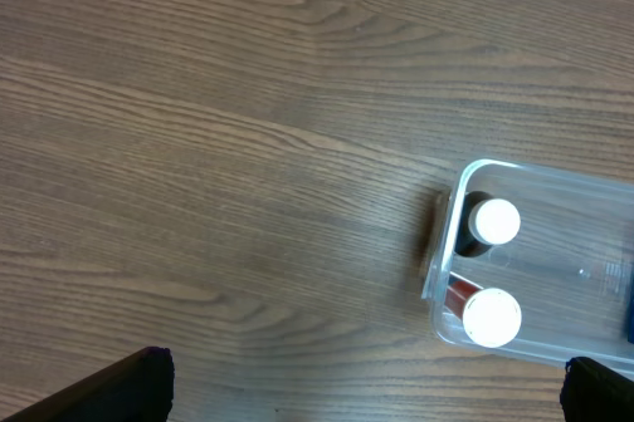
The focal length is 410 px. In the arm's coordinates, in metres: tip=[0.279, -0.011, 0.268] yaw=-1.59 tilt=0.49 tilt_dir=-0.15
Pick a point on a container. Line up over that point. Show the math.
Container: pixel (567, 261)
Spot straight below the gripper: (344, 274)
Error right in the image ~ 0.209 m
Error up in the image ~ 0.011 m
Image right, in the arm's axes = (cos(yaw), sin(yaw)) = (cos(-1.59), sin(-1.59)) = (-0.019, -1.000)
Image up, in the arm's axes = (-sin(yaw), cos(yaw)) = (1.000, -0.019)
Move = error right * image right + error up * image up = 0.209 * (-0.019, -1.000) + 0.011 * (1.000, -0.019) = (0.007, -0.209) m
New position = tip + move = (0.279, -0.011) + (0.007, -0.209) = (0.286, -0.220) m
Distance to move = sqrt(0.007**2 + (-0.209)**2) = 0.209 m
Lined up already (within 0.02 m)? 0.209 >= 0.02, so no
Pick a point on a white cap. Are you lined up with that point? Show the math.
White cap: pixel (492, 313)
Spot straight below the gripper: (344, 274)
Error right in the image ~ 0.078 m
Error up in the image ~ -0.009 m
Image right, in the arm's axes = (cos(yaw), sin(yaw)) = (cos(-1.59), sin(-1.59)) = (-0.019, -1.000)
Image up, in the arm's axes = (-sin(yaw), cos(yaw)) = (1.000, -0.019)
Move = error right * image right + error up * image up = 0.078 * (-0.019, -1.000) + (-0.009) * (1.000, -0.019) = (-0.010, -0.078) m
New position = tip + move = (0.279, -0.011) + (-0.010, -0.078) = (0.269, -0.089) m
Distance to move = sqrt((-0.010)**2 + (-0.078)**2) = 0.079 m
Lined up (within 0.02 m)? 0.079 >= 0.02, so no
